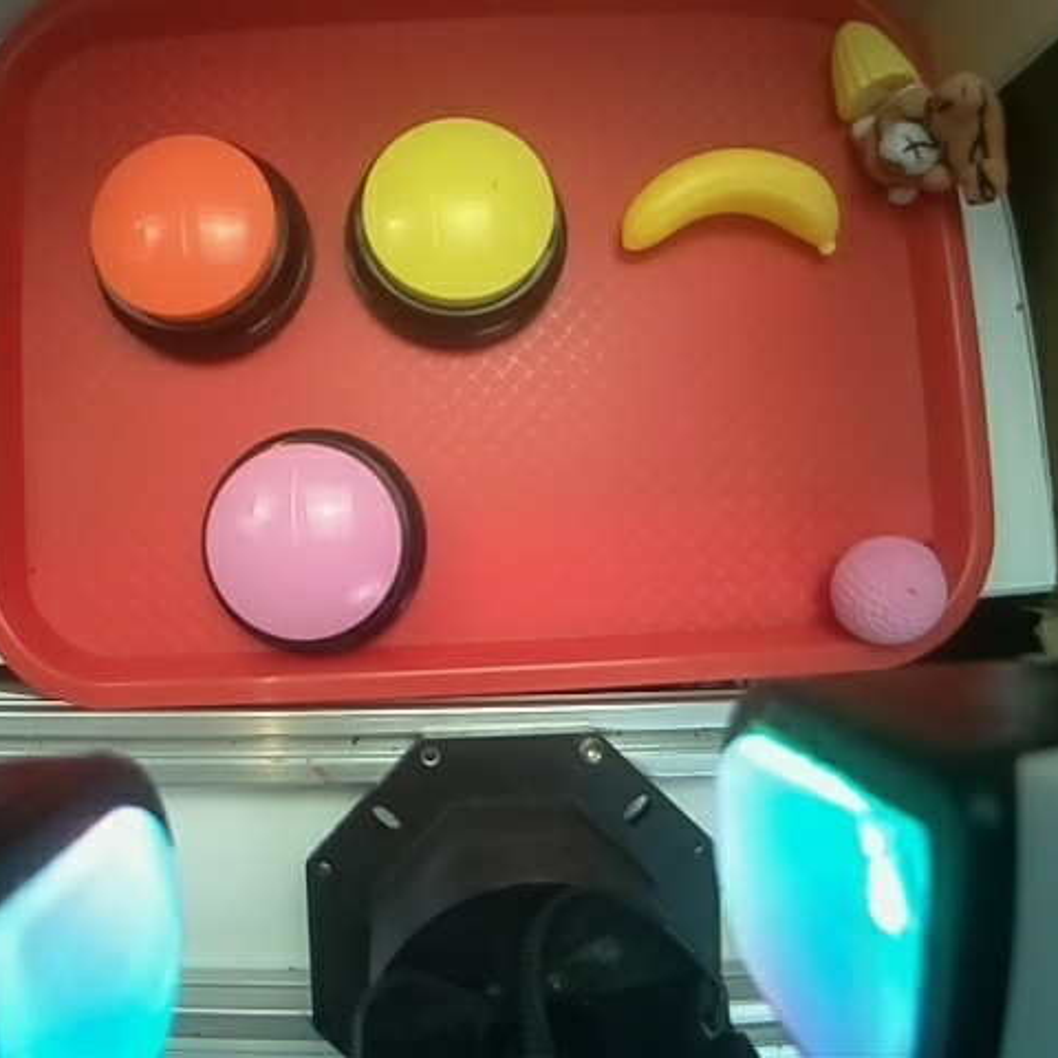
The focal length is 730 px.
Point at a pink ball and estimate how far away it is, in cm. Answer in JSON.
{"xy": [884, 587], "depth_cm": 26.6}
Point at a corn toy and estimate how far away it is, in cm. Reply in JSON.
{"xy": [862, 67], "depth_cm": 27.9}
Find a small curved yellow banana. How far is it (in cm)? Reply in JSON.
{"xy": [730, 203], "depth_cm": 28.1}
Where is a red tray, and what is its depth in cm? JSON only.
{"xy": [704, 508], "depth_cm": 29.6}
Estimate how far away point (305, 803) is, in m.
0.290
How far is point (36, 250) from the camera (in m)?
0.297
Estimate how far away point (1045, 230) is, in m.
0.307
